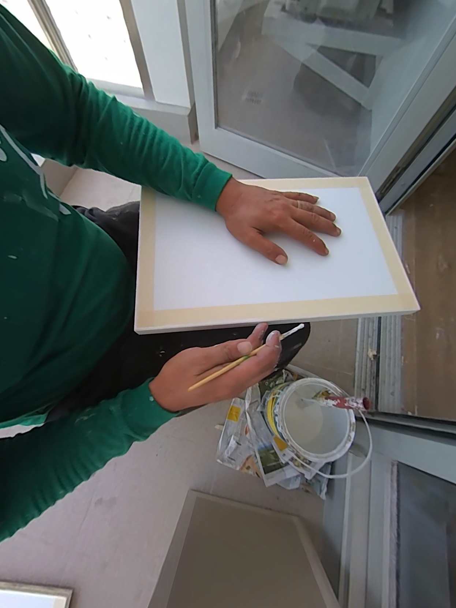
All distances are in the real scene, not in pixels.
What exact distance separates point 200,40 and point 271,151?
1.263 ft

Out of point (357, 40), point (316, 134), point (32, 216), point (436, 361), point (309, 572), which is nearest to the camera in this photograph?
point (32, 216)

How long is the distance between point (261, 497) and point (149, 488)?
29.9cm

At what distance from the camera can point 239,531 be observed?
1.847 feet

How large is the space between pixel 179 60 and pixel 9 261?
1.047 metres

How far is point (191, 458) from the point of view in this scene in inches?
26.36

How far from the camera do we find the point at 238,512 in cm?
60.2

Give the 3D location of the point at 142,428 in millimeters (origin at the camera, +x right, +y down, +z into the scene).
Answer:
(-97, 141, 272)

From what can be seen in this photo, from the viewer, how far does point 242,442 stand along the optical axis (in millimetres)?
674

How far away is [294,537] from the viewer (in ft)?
1.768

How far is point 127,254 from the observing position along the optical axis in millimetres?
425

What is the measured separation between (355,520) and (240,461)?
27.7cm

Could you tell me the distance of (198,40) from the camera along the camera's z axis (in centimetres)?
74.8

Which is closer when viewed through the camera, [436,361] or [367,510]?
[367,510]

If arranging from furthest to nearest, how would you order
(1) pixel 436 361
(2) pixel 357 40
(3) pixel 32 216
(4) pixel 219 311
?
(2) pixel 357 40, (1) pixel 436 361, (4) pixel 219 311, (3) pixel 32 216

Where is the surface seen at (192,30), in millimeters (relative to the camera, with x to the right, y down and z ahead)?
(-109, -840, 736)

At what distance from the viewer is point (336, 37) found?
85.5 centimetres

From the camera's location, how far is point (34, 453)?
274 mm

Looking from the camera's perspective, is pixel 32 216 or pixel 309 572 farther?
pixel 309 572

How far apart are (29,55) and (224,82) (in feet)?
2.474

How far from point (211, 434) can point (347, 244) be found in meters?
0.607

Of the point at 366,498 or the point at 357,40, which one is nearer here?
the point at 366,498

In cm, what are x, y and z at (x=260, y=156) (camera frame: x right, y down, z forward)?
(12.8, -58.6, 95.1)
